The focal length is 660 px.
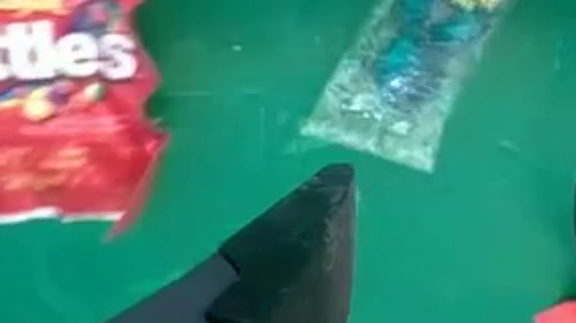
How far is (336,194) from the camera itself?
0.303 ft

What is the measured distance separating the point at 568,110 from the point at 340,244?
121 mm

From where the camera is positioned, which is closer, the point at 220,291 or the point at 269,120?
the point at 220,291

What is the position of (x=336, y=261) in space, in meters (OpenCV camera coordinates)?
(0.007, 0.013, 0.090)

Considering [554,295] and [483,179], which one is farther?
[554,295]

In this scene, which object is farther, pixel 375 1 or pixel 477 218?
pixel 477 218

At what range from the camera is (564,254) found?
0.210 metres

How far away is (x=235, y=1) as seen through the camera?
0.549ft

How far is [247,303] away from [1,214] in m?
0.143

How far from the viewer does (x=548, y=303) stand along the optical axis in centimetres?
21.9

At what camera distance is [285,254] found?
0.076 metres

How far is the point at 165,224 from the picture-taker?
0.649 ft

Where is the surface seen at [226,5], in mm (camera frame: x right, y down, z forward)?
(-15, -39, 168)

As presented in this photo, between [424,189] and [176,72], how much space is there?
78 mm

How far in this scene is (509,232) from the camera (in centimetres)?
20.4

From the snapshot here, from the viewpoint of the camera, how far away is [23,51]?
0.166m

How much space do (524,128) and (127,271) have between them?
0.122 m
